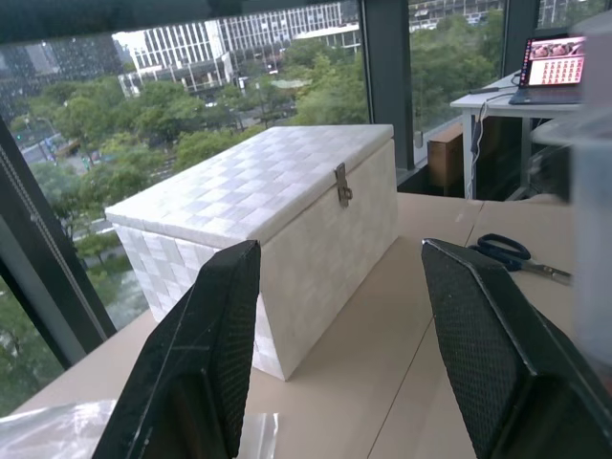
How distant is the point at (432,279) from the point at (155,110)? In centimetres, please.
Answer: roughly 107 cm
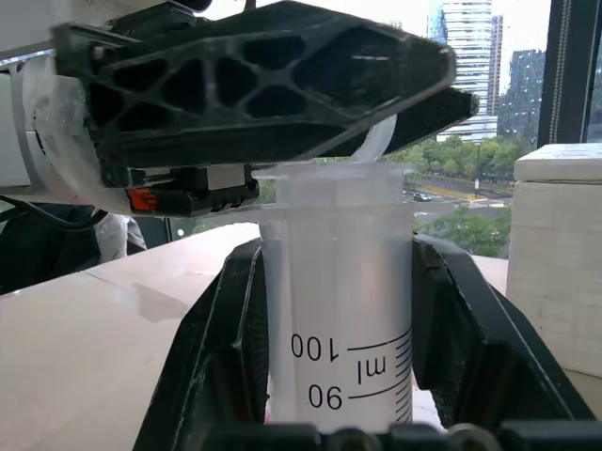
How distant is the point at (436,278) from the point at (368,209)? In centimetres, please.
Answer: roughly 2 cm
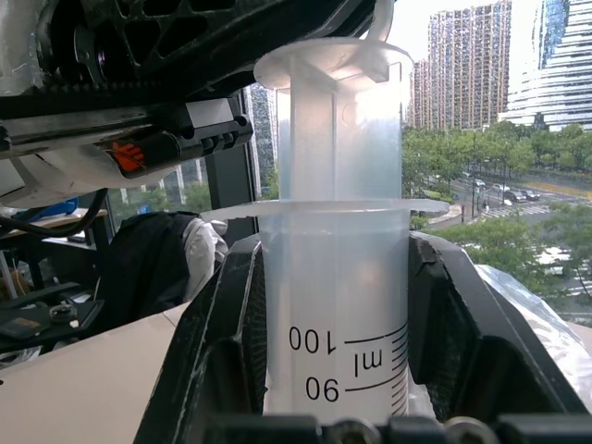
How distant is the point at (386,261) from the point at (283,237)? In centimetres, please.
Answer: roughly 2 cm
